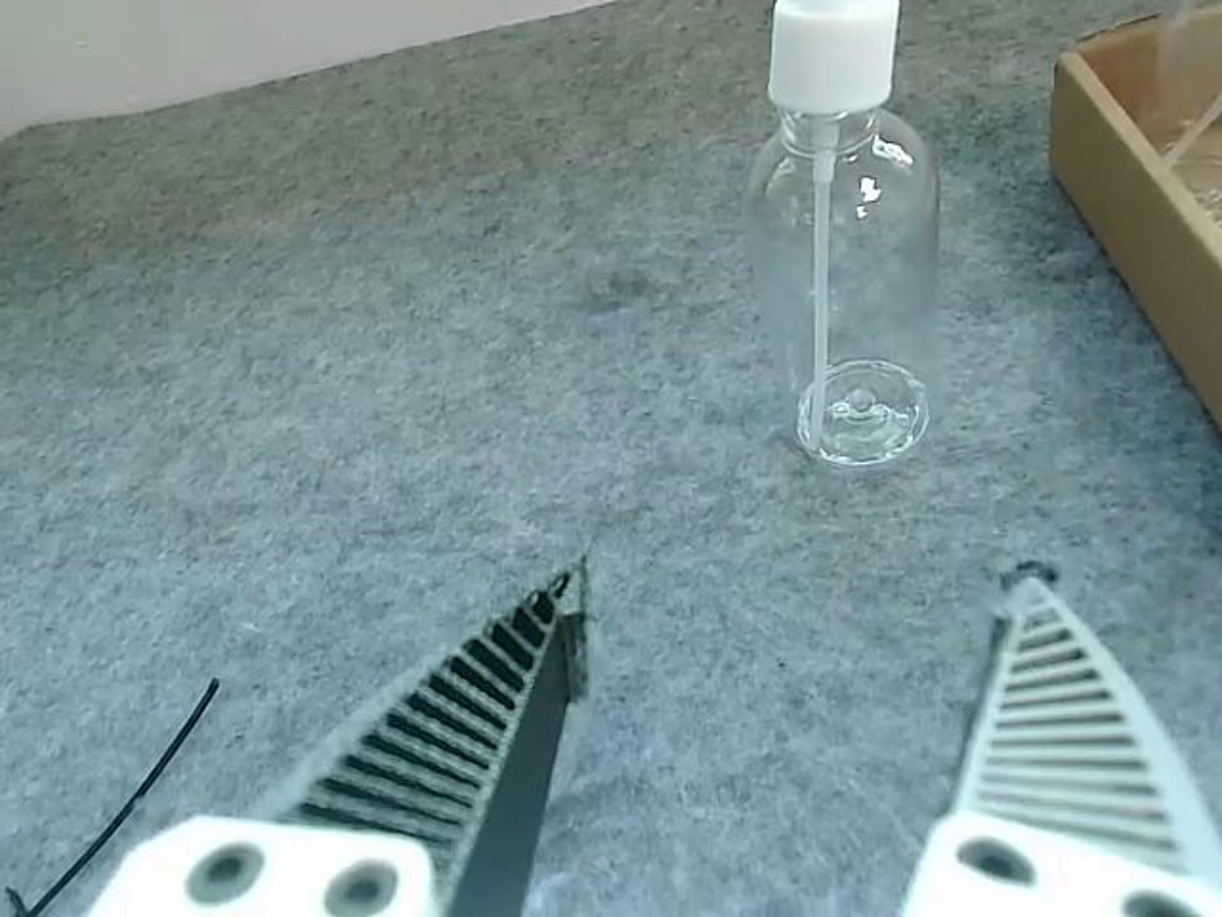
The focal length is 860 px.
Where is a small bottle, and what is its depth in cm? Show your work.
Pixel: (842, 191)
Endpoints: (749, 233), (936, 233)
Size in the image = 936 − 749 = 187 px
Actual size ≈ 3.9 cm
Depth = focal length × actual size / size in the image = 860 × 3.9 / 187 = 17.9 cm
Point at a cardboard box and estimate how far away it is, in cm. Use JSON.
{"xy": [1148, 220], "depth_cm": 22.6}
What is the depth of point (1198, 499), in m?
0.208
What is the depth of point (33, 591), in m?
0.303
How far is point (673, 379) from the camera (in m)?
0.275
